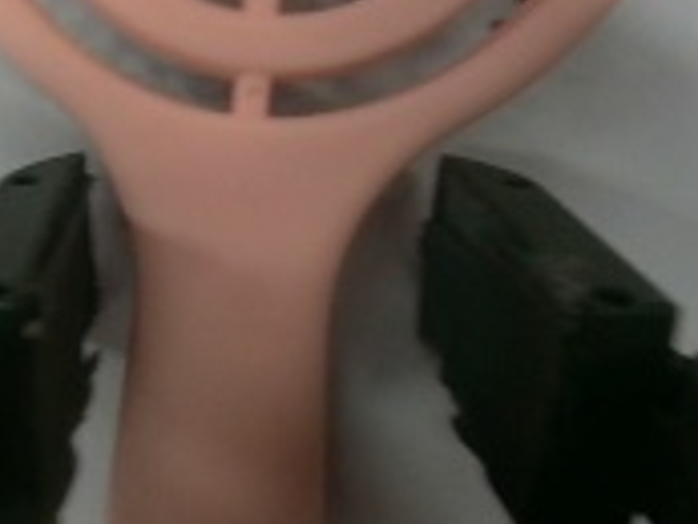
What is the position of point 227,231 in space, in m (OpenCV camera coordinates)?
(-0.012, -0.003, 0.085)

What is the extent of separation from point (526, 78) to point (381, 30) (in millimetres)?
15

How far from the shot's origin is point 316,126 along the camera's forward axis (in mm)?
84

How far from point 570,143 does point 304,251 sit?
1.76 inches

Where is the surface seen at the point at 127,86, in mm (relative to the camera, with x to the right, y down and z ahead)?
(-21, -17, 80)

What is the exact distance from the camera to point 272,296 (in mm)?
86

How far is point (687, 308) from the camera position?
120 millimetres

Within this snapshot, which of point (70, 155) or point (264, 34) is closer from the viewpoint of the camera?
point (264, 34)

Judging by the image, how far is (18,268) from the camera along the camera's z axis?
0.069 metres

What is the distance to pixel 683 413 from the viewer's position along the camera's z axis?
0.073 m

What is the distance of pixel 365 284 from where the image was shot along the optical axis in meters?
0.113

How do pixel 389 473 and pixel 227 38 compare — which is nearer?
pixel 227 38

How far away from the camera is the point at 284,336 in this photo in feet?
0.287

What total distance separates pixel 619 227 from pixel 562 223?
0.123ft

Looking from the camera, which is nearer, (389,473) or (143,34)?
(143,34)

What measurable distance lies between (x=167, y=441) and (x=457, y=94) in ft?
0.144

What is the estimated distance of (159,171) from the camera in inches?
3.26

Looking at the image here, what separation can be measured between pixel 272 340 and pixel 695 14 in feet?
0.227

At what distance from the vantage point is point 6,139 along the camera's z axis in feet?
0.335

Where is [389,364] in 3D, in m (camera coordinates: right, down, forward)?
(0.004, 0.013, 0.115)

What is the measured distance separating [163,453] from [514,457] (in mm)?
33
